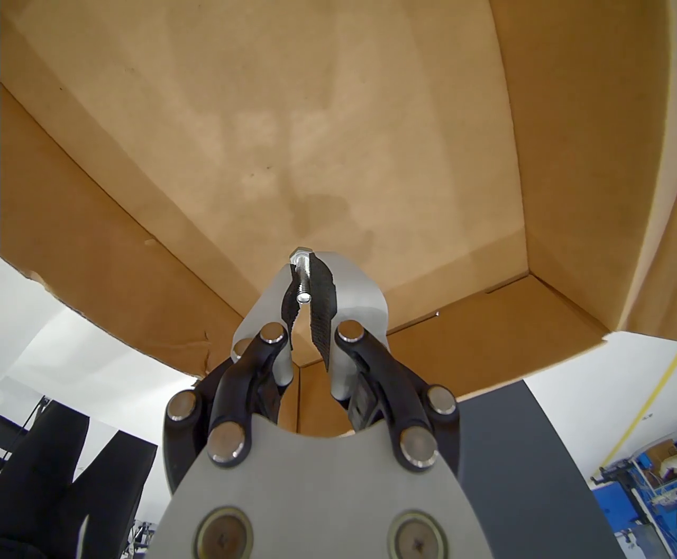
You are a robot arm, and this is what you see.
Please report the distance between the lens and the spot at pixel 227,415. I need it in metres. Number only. 0.062
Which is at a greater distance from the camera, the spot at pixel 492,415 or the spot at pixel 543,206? spot at pixel 492,415
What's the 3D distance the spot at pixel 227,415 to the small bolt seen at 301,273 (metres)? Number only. 0.076
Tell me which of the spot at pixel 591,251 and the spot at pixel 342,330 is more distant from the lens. spot at pixel 591,251
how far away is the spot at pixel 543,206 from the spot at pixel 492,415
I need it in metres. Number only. 0.768
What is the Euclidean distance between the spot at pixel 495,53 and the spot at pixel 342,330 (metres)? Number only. 0.138
